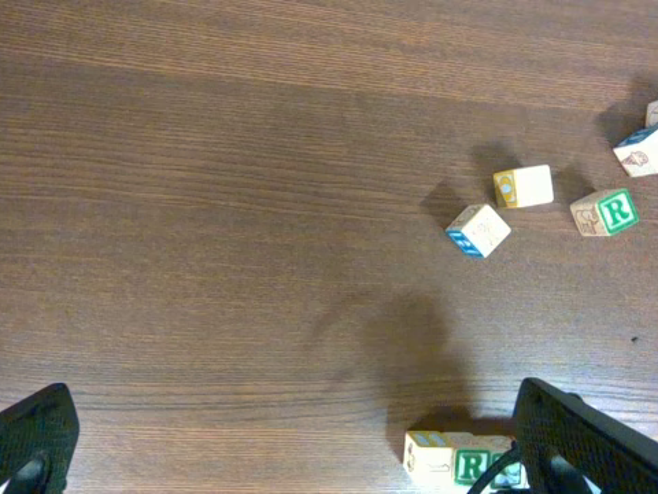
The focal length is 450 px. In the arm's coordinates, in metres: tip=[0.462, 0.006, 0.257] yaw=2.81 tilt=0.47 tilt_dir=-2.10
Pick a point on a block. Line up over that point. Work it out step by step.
Block: at (649, 151)
Where the gripper would land: (263, 292)
Gap right in the image ≈ 0.312 m
Gap up in the image ≈ 0.119 m
Image right, in the arm's axes = (cos(yaw), sin(yaw)) = (cos(2.81), sin(2.81)) = (-0.946, 0.326)
Image up, in the arm's axes = (-sin(yaw), cos(yaw)) = (-0.326, -0.946)
Move = gap right × image right + gap up × image up = 0.312 × (-0.946, 0.326) + 0.119 × (-0.326, -0.946) = (-0.334, -0.011) m
Target = tip + move = (0.462, 0.006) + (-0.334, -0.011) = (0.128, -0.005) m
Length of the move = √((-0.334)² + (-0.011)²) = 0.334 m
Lined up already (within 0.02 m)? 0.334 ≥ 0.02, so no
